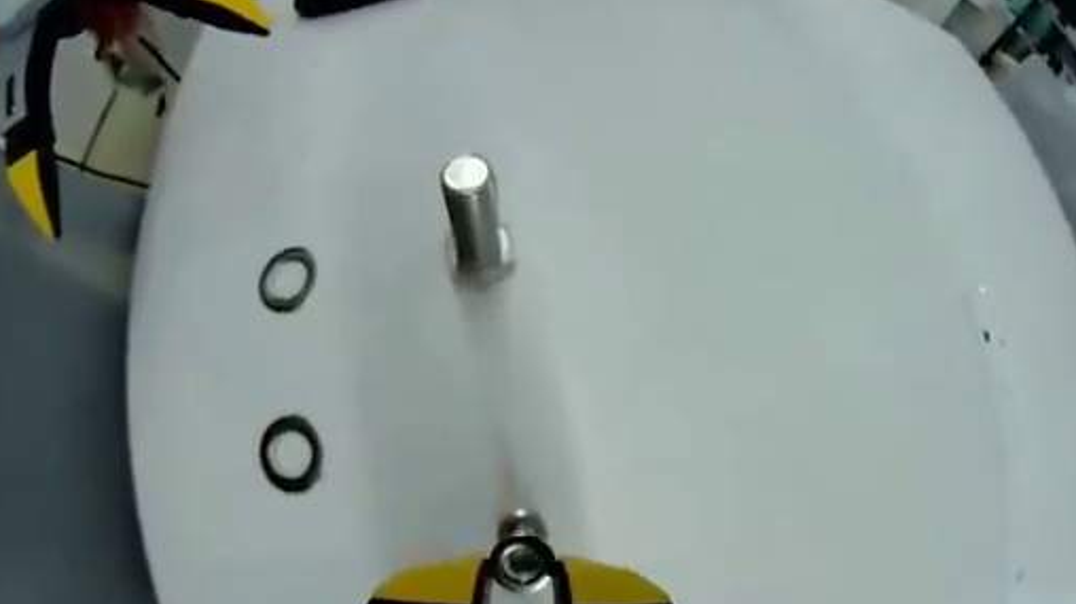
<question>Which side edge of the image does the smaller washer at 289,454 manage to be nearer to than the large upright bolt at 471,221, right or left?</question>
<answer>left</answer>
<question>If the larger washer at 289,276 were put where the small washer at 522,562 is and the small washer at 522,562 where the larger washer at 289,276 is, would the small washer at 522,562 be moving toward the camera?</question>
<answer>no</answer>
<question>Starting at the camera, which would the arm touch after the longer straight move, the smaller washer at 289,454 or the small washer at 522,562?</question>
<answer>the smaller washer</answer>
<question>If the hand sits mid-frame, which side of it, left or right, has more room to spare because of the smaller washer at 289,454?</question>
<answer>right</answer>
